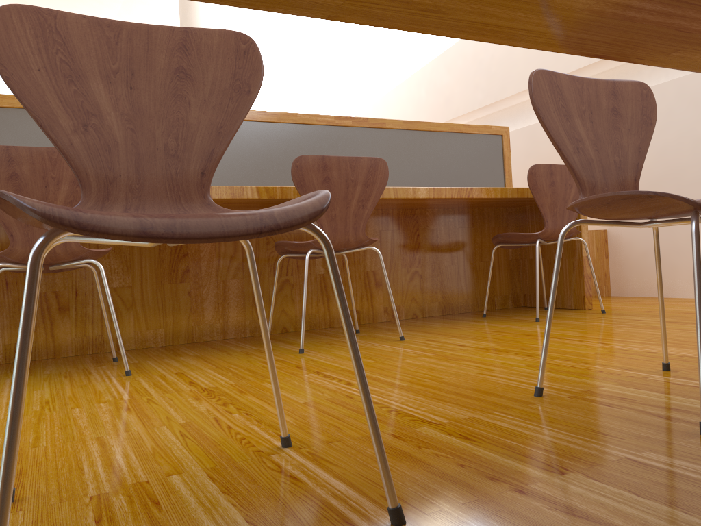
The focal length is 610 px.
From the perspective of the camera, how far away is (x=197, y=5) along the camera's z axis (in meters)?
5.49

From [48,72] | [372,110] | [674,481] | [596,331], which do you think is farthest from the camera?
[372,110]

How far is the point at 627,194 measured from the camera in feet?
3.52

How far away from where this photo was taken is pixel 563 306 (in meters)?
3.13

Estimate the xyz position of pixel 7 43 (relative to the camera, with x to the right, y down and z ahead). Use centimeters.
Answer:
(-47, -30, 83)

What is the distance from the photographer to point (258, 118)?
2.78 m

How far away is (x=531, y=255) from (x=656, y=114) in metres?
1.94

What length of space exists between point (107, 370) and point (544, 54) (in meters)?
3.55

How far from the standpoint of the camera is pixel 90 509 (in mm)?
789

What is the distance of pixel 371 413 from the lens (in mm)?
693

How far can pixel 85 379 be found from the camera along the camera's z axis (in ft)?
5.92

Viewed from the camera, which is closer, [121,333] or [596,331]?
[596,331]

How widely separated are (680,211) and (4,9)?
1.13 m

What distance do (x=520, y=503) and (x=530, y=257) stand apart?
2.73 meters

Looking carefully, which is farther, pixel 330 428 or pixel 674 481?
pixel 330 428

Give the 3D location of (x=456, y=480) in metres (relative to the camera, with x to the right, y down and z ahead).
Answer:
(0.14, 0.29, 0.82)

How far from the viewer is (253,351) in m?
2.22

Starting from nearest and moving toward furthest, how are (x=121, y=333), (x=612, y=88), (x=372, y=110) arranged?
(x=612, y=88), (x=121, y=333), (x=372, y=110)

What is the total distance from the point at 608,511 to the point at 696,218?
55 centimetres

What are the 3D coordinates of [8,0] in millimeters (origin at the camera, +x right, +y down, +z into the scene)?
(-3911, -3003, 6943)

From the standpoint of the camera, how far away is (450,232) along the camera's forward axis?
126 inches

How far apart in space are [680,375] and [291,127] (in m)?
2.01

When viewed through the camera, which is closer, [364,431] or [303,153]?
[364,431]
